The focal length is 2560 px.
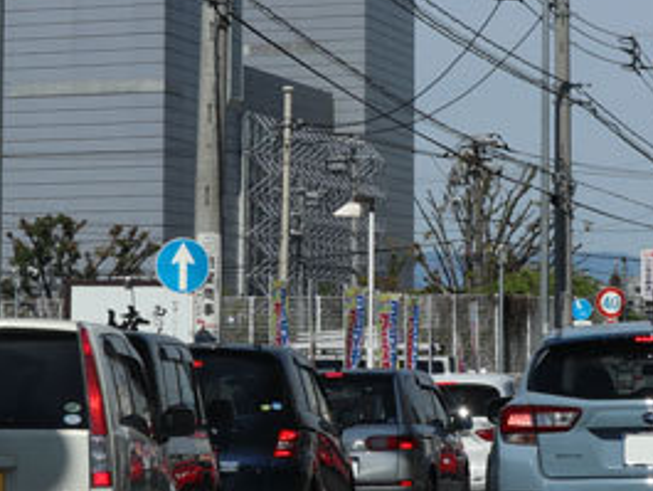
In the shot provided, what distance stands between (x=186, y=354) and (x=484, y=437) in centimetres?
1329

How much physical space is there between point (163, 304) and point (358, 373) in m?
15.0

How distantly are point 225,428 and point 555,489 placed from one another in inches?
274

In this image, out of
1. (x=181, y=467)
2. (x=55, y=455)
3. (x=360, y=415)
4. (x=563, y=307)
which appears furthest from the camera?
(x=563, y=307)

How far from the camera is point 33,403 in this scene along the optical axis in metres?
14.4

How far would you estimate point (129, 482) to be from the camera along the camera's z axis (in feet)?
48.4

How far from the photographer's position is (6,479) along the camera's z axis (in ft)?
47.0

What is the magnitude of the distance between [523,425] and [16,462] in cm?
290

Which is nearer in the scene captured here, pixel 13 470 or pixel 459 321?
pixel 13 470

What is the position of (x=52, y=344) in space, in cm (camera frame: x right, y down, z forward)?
(-154, 55, 1459)

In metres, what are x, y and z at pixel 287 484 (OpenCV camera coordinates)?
(-0.33, 2.01, 21.72)

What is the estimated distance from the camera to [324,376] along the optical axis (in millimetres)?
26609

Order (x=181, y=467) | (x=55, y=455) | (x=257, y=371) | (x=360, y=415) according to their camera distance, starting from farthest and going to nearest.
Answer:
1. (x=360, y=415)
2. (x=257, y=371)
3. (x=181, y=467)
4. (x=55, y=455)

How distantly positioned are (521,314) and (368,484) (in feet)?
145

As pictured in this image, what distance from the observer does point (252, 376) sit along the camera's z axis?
21.8m

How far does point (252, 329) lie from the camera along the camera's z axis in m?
57.3

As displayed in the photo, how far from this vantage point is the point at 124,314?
140 feet

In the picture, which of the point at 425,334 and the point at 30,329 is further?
the point at 425,334

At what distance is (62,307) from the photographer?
54.7 m

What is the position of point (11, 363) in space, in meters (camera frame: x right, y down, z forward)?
(-1.77, 0.66, 14.54)

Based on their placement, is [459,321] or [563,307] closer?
[563,307]

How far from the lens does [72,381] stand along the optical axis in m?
14.5

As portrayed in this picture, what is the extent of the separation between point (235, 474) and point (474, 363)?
43.3 m
